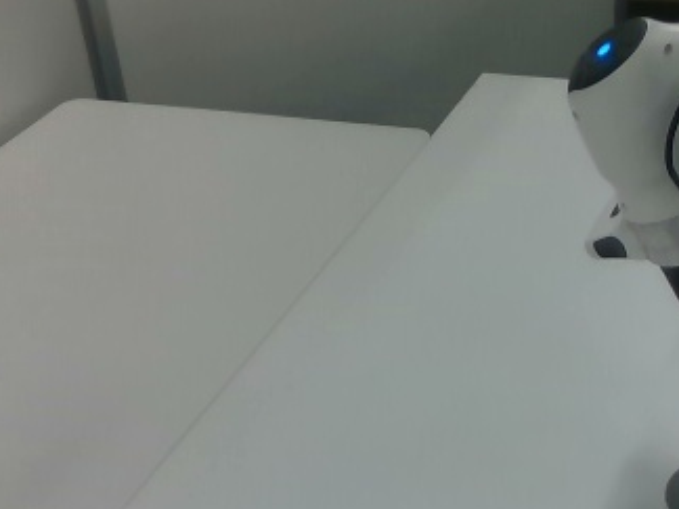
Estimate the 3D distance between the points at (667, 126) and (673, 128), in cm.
0.6
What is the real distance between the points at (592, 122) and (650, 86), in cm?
4.9
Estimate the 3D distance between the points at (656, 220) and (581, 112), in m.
0.105
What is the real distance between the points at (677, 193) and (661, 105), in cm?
7.2
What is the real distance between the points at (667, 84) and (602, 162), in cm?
7.5
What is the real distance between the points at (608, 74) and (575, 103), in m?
0.039
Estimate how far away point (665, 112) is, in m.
0.913
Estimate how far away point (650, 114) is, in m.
0.910
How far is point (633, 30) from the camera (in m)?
0.904
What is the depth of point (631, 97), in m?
0.902
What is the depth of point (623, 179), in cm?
95.1
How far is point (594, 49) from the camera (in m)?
0.927
